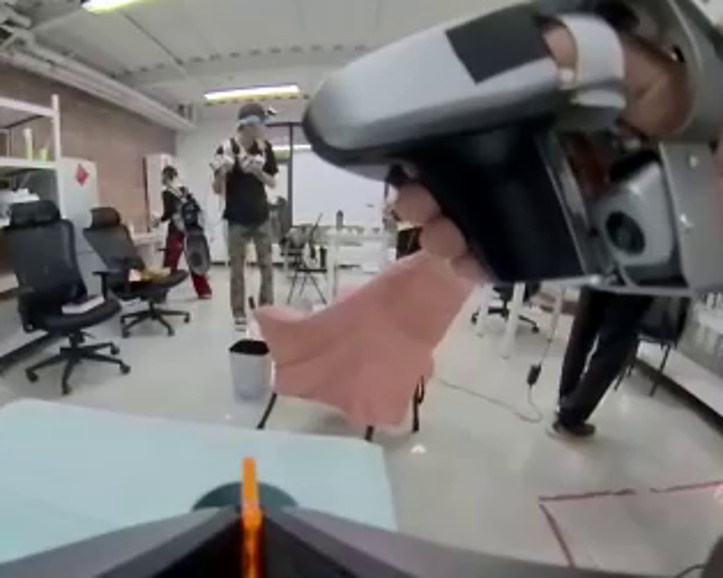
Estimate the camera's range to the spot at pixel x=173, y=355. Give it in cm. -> 206.4 cm
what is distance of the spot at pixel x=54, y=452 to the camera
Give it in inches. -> 11.6 in
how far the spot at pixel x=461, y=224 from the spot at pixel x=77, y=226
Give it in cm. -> 313.9 cm
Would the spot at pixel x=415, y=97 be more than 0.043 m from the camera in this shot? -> yes
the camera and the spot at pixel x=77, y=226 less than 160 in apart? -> yes
